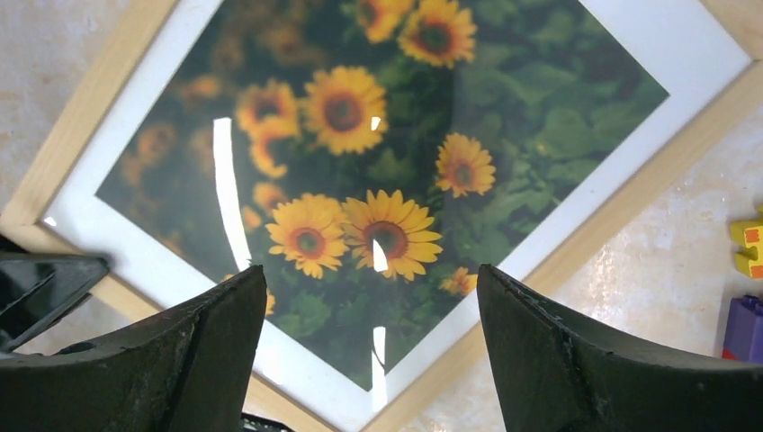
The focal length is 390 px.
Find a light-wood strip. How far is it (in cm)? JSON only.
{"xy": [72, 135], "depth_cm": 27.3}
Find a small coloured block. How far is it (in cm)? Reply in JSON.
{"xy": [742, 339], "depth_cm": 26.6}
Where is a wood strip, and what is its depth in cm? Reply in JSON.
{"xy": [735, 103], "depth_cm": 25.7}
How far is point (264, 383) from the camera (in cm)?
31.8
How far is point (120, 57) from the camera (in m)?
0.26
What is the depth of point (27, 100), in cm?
48.4
